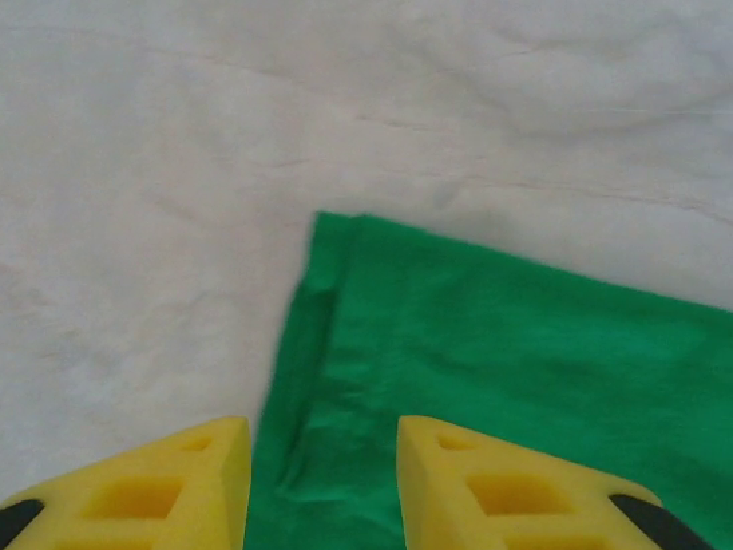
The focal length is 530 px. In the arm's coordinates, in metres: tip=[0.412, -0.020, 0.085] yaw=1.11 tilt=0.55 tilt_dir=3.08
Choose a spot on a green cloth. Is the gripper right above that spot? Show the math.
Green cloth: at (625, 383)
Going straight down, the gripper lands at: (368, 378)
Offset right in the picture: about 0.066 m
Offset up in the picture: about 0.002 m
Picture right, in the arm's axes = (cos(yaw), sin(yaw)) = (cos(1.11), sin(1.11)) = (0.445, 0.896)
Picture up, in the arm's axes = (-sin(yaw), cos(yaw)) = (-0.896, 0.445)
Move = offset right * picture right + offset up * picture up = 0.066 * (0.445, 0.896) + 0.002 * (-0.896, 0.445) = (0.028, 0.060) m
New position = tip + move = (0.412, -0.020) + (0.028, 0.060) = (0.440, 0.040) m
Length of the move = sqrt(0.028^2 + 0.060^2) = 0.066 m
Lined up (within 0.02 m)? 0.066 >= 0.02, so no
